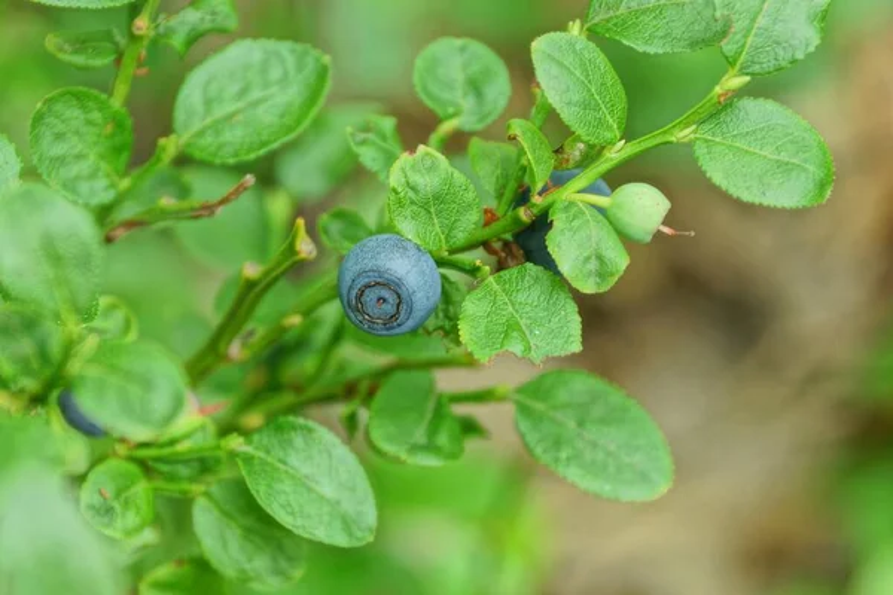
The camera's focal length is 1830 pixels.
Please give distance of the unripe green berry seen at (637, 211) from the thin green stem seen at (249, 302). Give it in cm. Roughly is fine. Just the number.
4
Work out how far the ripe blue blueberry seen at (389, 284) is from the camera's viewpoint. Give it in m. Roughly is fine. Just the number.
0.13
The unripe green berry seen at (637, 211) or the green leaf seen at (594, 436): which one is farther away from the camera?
green leaf
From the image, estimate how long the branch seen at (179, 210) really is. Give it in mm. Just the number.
13
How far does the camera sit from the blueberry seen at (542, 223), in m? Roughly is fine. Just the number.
0.14
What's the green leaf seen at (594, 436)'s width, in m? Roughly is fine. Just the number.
0.01
